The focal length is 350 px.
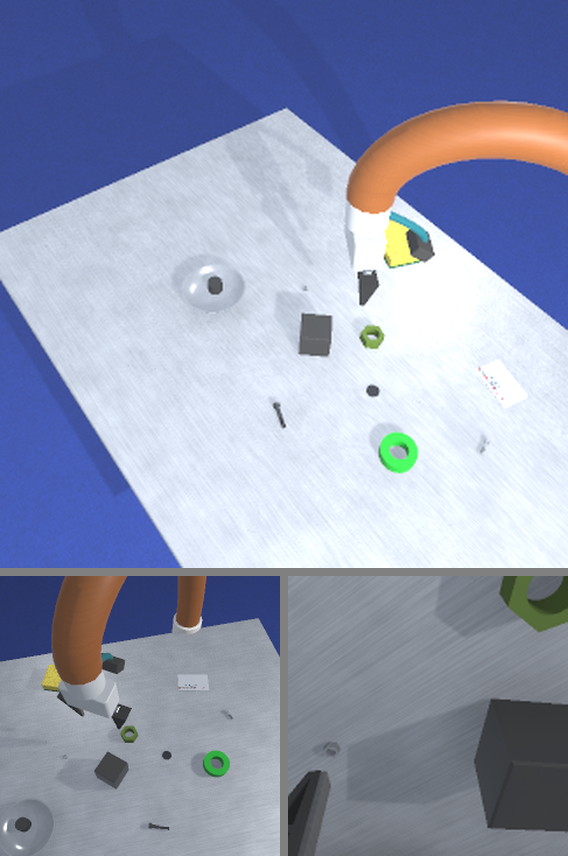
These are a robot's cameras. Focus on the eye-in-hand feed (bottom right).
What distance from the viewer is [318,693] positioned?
0.715ft

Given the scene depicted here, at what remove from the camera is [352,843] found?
0.318 metres

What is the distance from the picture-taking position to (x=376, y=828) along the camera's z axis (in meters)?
0.307

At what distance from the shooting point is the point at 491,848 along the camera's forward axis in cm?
33.2

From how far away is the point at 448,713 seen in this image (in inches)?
9.15

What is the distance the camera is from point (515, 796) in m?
0.199

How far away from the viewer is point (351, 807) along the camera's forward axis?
288 mm
